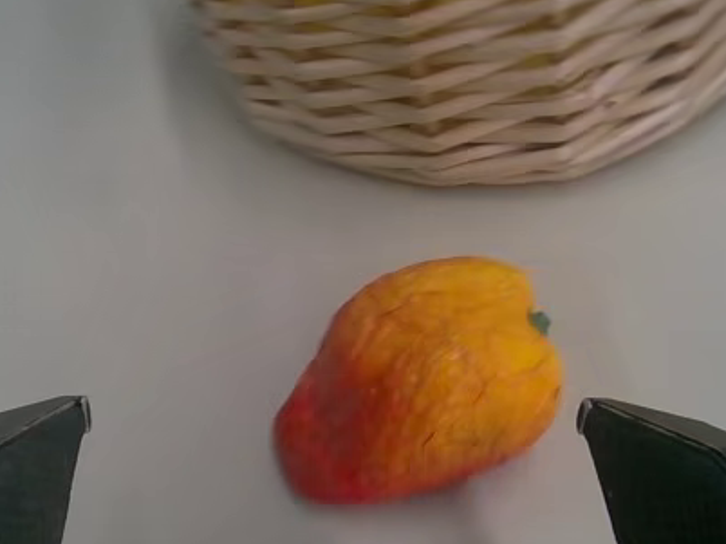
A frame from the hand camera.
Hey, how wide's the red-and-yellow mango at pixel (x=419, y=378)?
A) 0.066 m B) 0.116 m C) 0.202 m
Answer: A
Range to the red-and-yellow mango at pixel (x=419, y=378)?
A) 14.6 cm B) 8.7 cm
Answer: A
